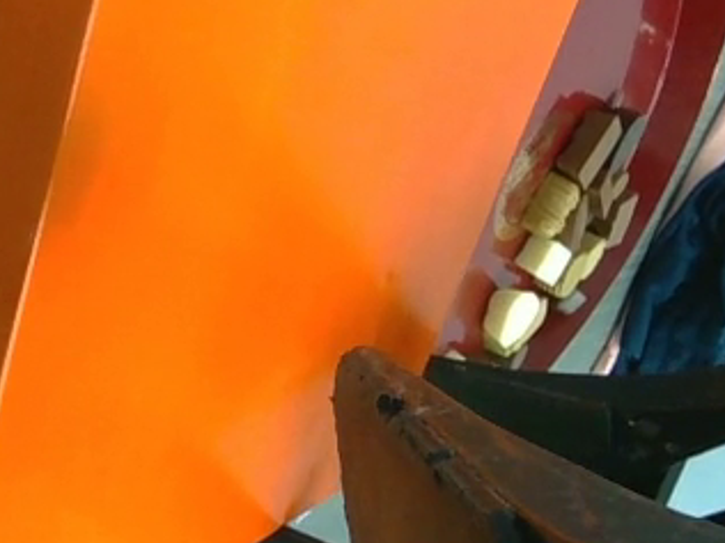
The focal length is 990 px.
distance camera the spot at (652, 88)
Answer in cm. 60.7
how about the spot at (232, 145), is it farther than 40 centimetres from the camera no
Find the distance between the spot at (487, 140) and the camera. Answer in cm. 28.7
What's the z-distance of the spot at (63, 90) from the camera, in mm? 134
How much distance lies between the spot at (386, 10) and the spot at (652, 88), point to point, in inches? 17.2
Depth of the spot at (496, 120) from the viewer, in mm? 285
